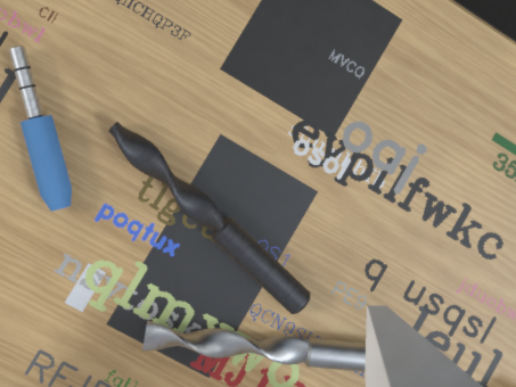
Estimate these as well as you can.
Robot self-check: advance 23 cm in gripper direction; still short of the drill bit at (x=265, y=347)?
Options: No | Yes

No

In the hand cam, gripper up or down to aim squarely at the drill bit at (x=265, y=347)?
Options: up | down

down

Right or left: which way to slide the gripper toward the drill bit at (x=265, y=347)?
Options: left | right

right

how much further does the gripper need to advance to be level with the plug at (x=41, y=138)
Options: 13.9 cm | 8.9 cm | 21.8 cm

13.9 cm

Find the distance between the drill bit at (x=214, y=221) and the camera.
Options: 12.8 cm | 28.2 cm | 61.8 cm | 5.8 cm

28.2 cm

Fingertips to the spot at pixel (x=336, y=282), what's the distance?
Options: 3.2 cm | 9.9 cm | 5.6 cm | 17.4 cm

17.4 cm

